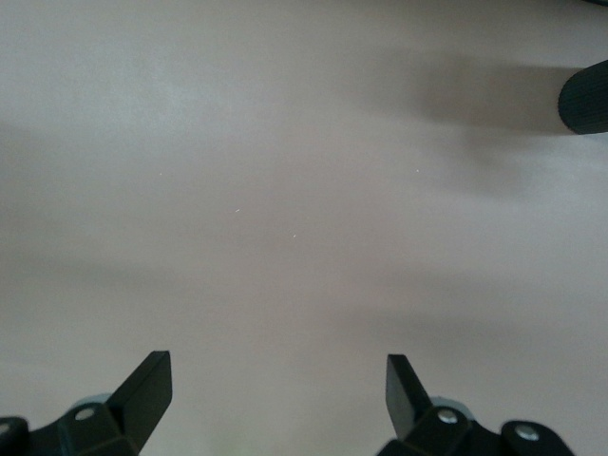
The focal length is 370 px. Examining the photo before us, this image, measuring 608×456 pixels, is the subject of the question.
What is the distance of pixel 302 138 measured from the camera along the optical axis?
0.557m

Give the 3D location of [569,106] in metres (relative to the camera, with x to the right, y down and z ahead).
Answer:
(0.368, -0.172, 0.509)

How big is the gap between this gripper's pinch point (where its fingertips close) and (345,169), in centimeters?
43.3

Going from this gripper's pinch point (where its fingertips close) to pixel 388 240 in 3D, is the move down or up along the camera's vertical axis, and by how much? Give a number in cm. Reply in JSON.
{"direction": "up", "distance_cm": 4.2}

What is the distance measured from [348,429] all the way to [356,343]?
6.32 inches

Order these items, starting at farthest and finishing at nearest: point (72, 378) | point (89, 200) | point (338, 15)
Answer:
point (72, 378)
point (89, 200)
point (338, 15)

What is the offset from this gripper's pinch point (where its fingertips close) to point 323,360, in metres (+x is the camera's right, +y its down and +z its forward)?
(0.039, 0.159, 0.449)

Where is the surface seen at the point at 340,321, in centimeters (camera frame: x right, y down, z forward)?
(5.6, 15.1, 60.2)

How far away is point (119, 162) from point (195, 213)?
0.458 ft

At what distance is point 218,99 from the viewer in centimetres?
54.9

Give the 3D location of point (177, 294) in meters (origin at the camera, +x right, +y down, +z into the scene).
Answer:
(-0.211, 0.105, 0.599)

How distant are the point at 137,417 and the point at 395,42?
1.849ft

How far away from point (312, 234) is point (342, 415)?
320 millimetres

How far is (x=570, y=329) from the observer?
596 mm

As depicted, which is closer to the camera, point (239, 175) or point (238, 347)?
point (239, 175)

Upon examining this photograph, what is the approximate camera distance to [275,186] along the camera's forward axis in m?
0.569

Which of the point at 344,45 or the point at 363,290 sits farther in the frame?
the point at 363,290

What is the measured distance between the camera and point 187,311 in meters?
0.603

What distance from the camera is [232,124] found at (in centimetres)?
55.5

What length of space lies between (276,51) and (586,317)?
0.645 meters

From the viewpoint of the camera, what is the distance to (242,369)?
2.028 ft

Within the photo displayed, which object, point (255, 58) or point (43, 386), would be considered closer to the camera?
point (255, 58)

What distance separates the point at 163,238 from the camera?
1.918ft

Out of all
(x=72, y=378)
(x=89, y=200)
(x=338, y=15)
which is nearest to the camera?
(x=338, y=15)

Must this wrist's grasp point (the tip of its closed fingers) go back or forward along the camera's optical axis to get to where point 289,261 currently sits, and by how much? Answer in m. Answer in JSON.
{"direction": "forward", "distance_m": 0.424}

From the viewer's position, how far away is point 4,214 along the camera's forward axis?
22.91 inches

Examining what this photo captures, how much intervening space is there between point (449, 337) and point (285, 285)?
0.284 m
